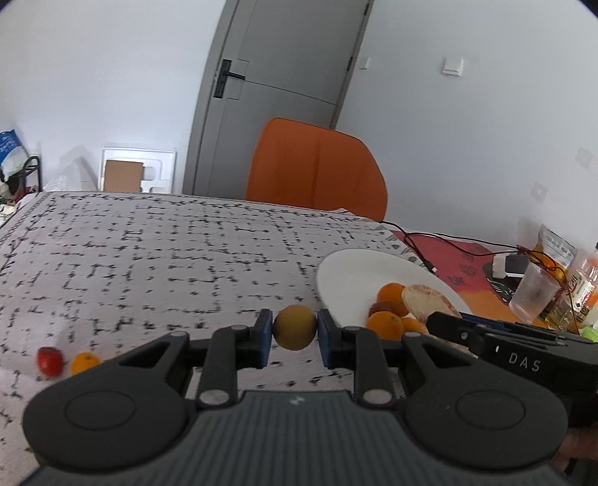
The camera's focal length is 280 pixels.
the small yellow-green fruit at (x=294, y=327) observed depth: 0.132 m
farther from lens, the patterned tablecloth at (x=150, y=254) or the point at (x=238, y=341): The patterned tablecloth at (x=150, y=254)
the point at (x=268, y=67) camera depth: 1.356 m
